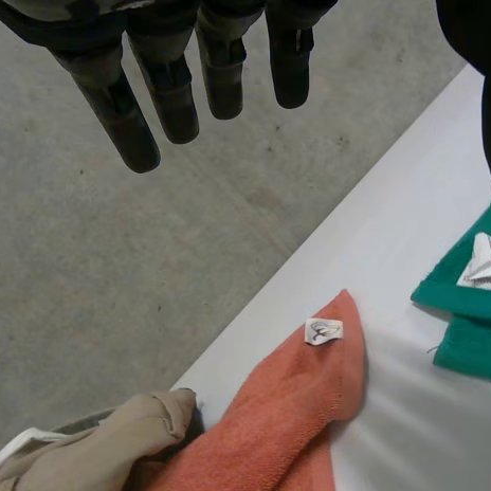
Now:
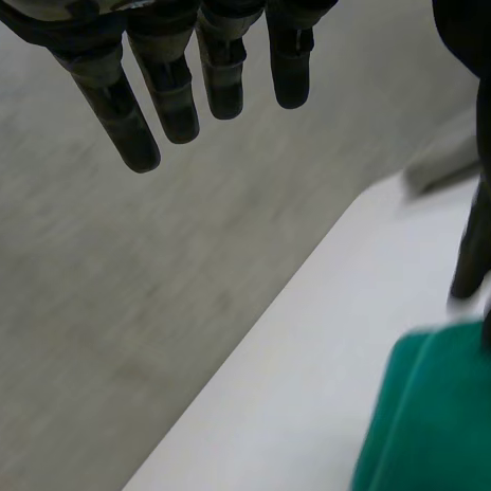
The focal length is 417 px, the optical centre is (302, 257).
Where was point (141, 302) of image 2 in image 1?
[257, 151]
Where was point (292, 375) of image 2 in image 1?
[396, 206]
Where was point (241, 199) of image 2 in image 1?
[351, 54]
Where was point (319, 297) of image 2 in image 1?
[426, 146]
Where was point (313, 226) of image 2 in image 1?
[425, 86]
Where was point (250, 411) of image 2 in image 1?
[355, 238]
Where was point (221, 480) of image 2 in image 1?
[329, 286]
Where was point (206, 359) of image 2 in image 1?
[315, 208]
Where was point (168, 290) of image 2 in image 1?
[281, 142]
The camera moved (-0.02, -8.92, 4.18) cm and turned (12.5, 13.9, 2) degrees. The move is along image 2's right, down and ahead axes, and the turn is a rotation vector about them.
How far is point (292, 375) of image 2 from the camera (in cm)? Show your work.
Match in image 1: (396, 206)
Lens distortion: small
With the camera's turn undone = (396, 206) rotated by (-12.5, -13.9, -2) degrees = (293, 296)
Shift in y = 296 − 375 = -79 px
Pixels from centre = 296 − 257 = 39 px
Depth = (focal length × move down − pixels from centre × move ahead) ÷ shift = (417 × (-8.92) − 39 × 4.18) ÷ (-79) = (-3719.64 − 163.02) ÷ (-79) = -3882.66 ÷ (-79) = 49.1 cm
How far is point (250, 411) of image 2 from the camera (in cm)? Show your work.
Match in image 1: (355, 238)
Lens distortion: small
With the camera's turn undone = (355, 238) rotated by (-12.5, -13.9, -2) degrees = (254, 330)
Shift in y = 330 − 411 = -81 px
Pixels from centre = 330 − 257 = 73 px
Depth = (focal length × move down − pixels from centre × move ahead) ÷ shift = (417 × (-8.92) − 73 × 4.18) ÷ (-81) = (-3719.64 − 305.14) ÷ (-81) = -4024.78 ÷ (-81) = 49.7 cm
